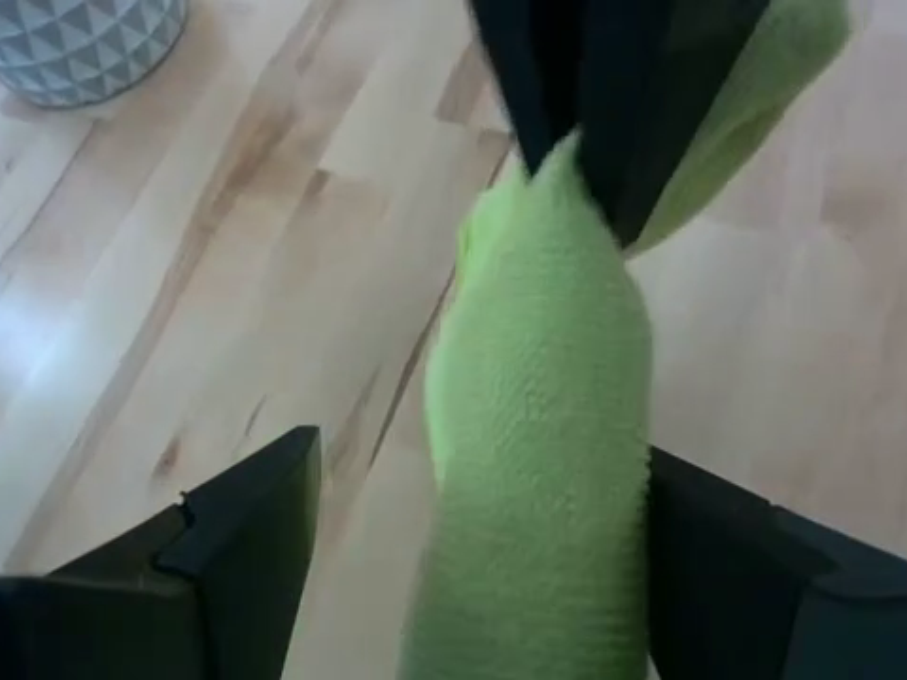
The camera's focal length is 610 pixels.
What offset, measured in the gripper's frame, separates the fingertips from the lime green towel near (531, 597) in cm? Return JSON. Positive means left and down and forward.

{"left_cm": -0.8, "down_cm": 0.5, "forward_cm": -3.0}

